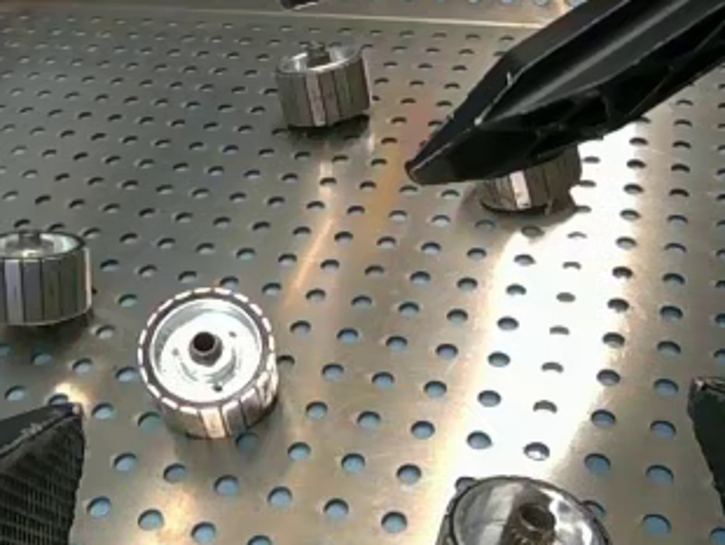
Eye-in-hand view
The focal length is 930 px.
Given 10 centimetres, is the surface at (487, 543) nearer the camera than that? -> no
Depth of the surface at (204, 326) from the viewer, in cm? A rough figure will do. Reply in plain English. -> The depth of the surface at (204, 326) is 25 centimetres.
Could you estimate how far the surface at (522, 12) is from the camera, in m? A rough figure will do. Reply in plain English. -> The surface at (522, 12) has a depth from the camera of 0.41 metres.
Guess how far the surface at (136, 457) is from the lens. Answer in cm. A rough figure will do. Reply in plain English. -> Relative to the camera, the surface at (136, 457) sits at a depth of 24 centimetres.
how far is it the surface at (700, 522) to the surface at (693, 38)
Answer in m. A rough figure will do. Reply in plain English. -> The surface at (700, 522) and the surface at (693, 38) are 0.11 metres apart.
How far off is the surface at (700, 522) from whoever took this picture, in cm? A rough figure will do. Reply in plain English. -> The z-distance from the camera to the surface at (700, 522) is 22 centimetres.
